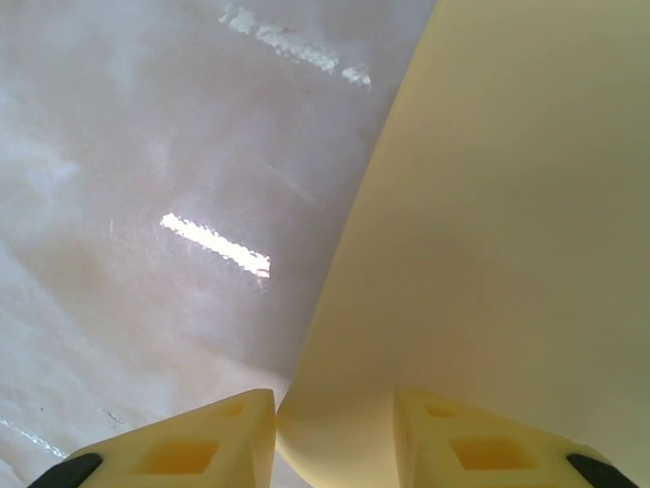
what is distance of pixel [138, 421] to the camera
119 millimetres
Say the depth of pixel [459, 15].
69 millimetres
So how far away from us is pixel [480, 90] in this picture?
72 millimetres
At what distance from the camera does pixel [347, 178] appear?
82 millimetres
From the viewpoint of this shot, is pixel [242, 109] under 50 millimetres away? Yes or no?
no
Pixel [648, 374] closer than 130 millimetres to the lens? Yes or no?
yes
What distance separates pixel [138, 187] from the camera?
94 millimetres
